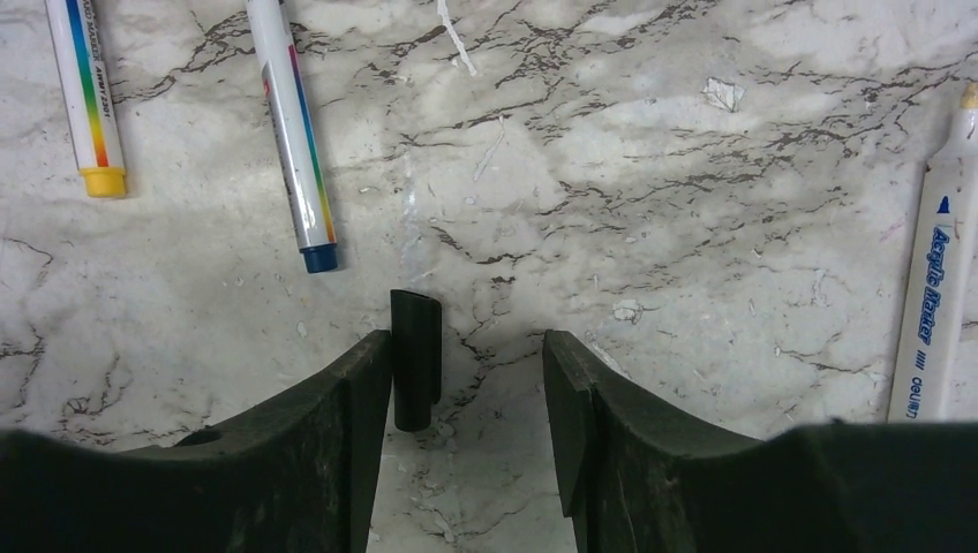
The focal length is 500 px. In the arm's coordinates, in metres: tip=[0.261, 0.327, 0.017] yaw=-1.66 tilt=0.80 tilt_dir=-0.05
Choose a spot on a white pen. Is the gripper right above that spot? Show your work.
White pen: at (948, 196)
Where the gripper would land: (470, 338)
Offset right in the image ≈ 0.135 m
Offset up in the image ≈ 0.042 m
Image right, in the arm's axes = (cos(yaw), sin(yaw)) = (cos(-1.66), sin(-1.66)) = (-0.089, -0.996)
Image up, in the arm's axes = (-sin(yaw), cos(yaw)) = (0.996, -0.089)
Move = offset right × image right + offset up × image up = 0.135 × (-0.089, -0.996) + 0.042 × (0.996, -0.089) = (0.030, -0.138) m
New position = tip + move = (0.261, 0.327) + (0.030, -0.138) = (0.291, 0.189) m
Distance to move = √(0.030² + (-0.138)²) = 0.141 m
Lined up (within 0.02 m)? 0.141 ≥ 0.02, so no
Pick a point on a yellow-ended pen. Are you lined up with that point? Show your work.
Yellow-ended pen: at (76, 57)
Where the gripper would land: (470, 338)
Offset right in the image ≈ -0.106 m
Offset up in the image ≈ 0.081 m
Image right, in the arm's axes = (cos(yaw), sin(yaw)) = (cos(-1.66), sin(-1.66)) = (-0.089, -0.996)
Image up, in the arm's axes = (-sin(yaw), cos(yaw)) = (0.996, -0.089)
Move = offset right × image right + offset up × image up = -0.106 × (-0.089, -0.996) + 0.081 × (0.996, -0.089) = (0.090, 0.098) m
New position = tip + move = (0.261, 0.327) + (0.090, 0.098) = (0.351, 0.425) m
Distance to move = √(0.090² + 0.098²) = 0.133 m
Lined up (within 0.02 m)? 0.133 ≥ 0.02, so no
